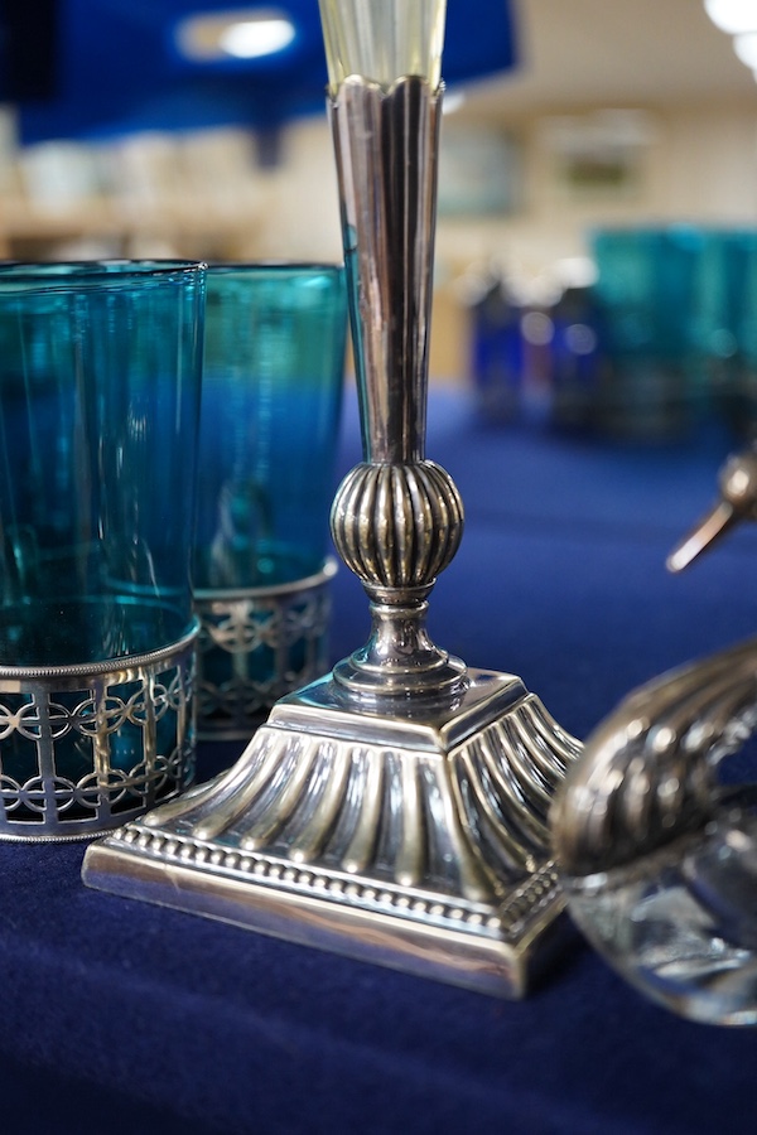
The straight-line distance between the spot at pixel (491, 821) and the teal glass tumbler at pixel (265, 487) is 4.6 in.
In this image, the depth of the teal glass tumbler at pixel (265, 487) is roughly 16.1 in.
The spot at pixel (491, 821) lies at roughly 12.6 in from the camera.
